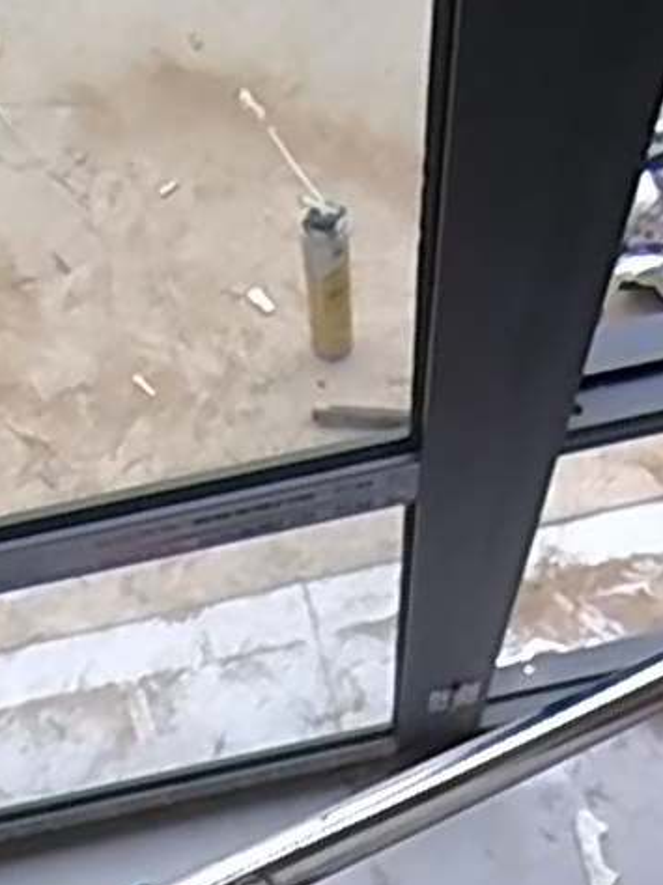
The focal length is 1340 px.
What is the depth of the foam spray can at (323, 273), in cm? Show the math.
Edges: (323, 202), (331, 362)
True size ≈ 22.5 cm
Size in the image = √((331 - 323)² + (362 - 202)²) = 160 px
Depth = focal length × true size / size in the image = 1340 × 22.5 / 160 = 188.4 cm
